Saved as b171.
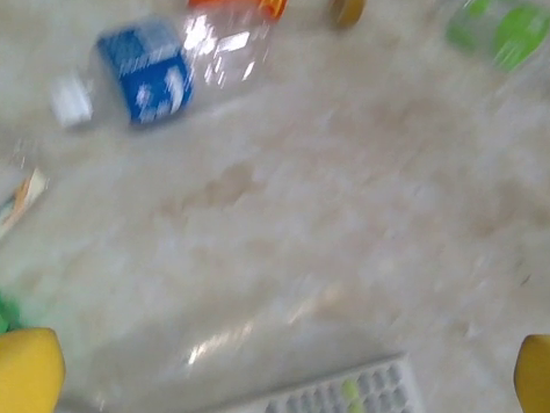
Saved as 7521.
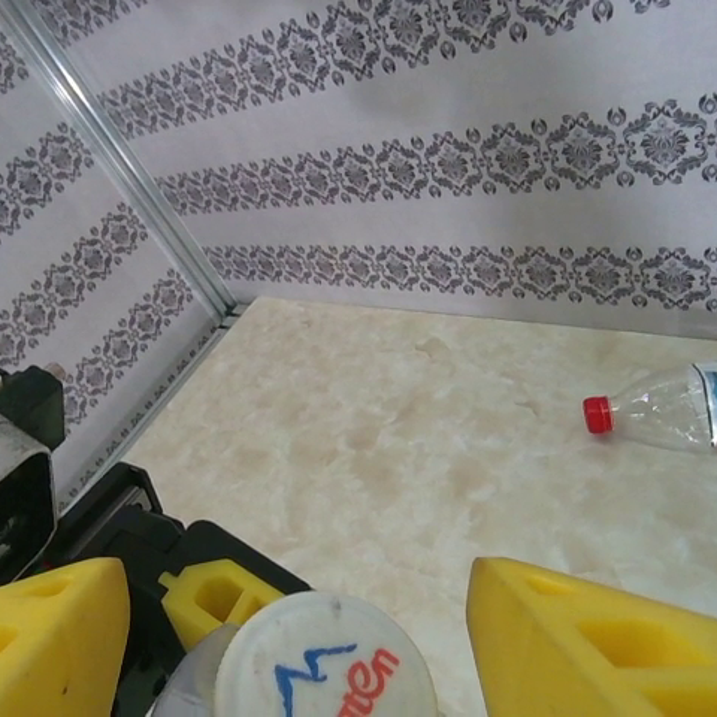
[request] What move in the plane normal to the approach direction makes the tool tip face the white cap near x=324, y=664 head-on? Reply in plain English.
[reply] 0.4 cm right and 0.3 cm down to line up with the white cap near x=324, y=664.
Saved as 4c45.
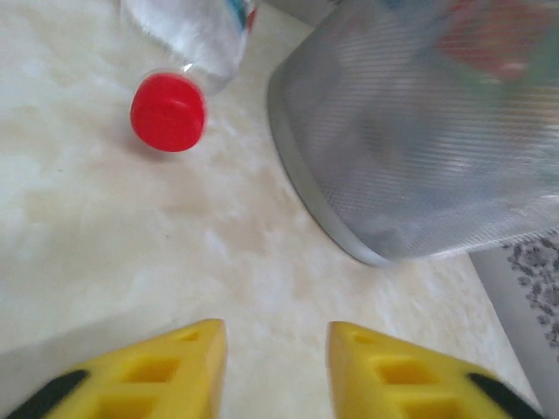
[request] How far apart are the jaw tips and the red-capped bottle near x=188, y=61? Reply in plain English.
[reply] I estimate 18.3 cm.
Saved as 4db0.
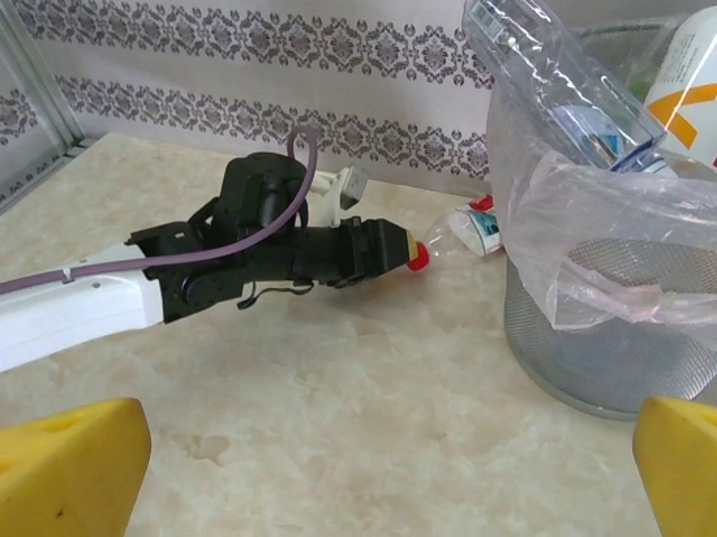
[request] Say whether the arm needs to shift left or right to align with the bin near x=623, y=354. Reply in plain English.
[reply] The bin near x=623, y=354? right.
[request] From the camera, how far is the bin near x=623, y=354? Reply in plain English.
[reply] Its depth is about 40.6 cm.
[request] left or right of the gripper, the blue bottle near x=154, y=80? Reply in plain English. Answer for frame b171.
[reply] Left, judging by the image.
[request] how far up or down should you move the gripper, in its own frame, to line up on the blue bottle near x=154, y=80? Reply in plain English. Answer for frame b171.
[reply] Moving 0.5 cm up aligns it.
